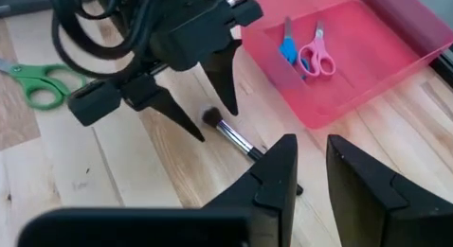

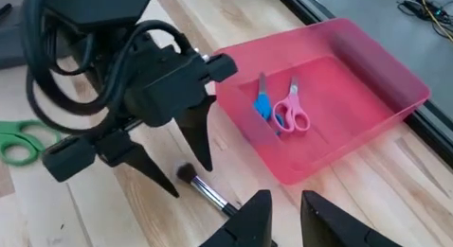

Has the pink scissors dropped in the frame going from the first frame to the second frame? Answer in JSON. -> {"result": "yes"}
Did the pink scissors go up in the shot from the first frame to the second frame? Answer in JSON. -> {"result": "no"}
